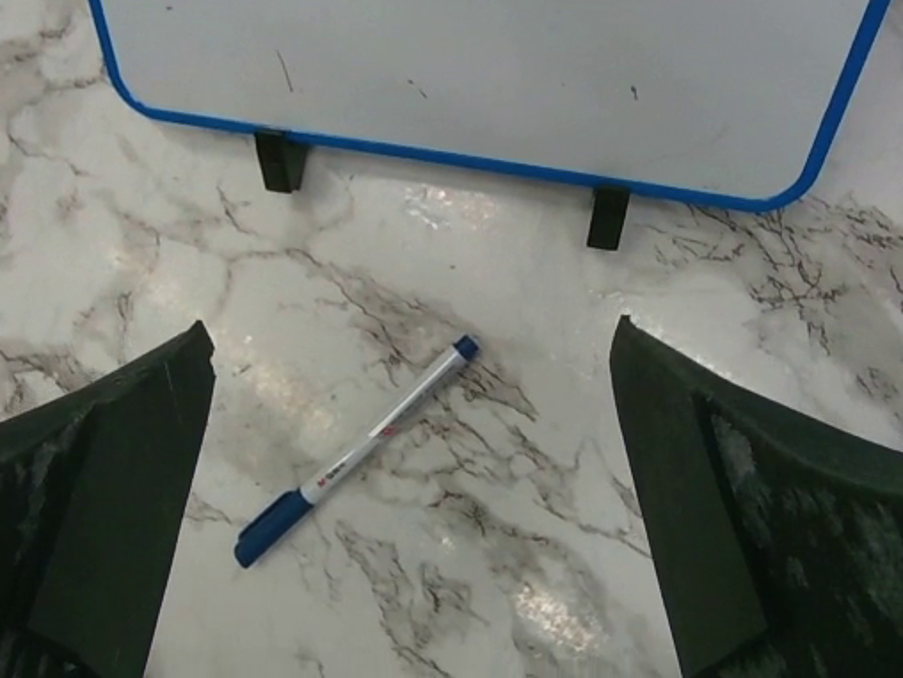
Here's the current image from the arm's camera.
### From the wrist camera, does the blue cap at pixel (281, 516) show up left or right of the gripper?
left

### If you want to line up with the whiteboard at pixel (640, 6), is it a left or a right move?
right

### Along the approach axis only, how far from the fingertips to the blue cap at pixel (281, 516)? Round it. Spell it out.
three centimetres

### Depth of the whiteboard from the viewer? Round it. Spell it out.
twenty-four centimetres

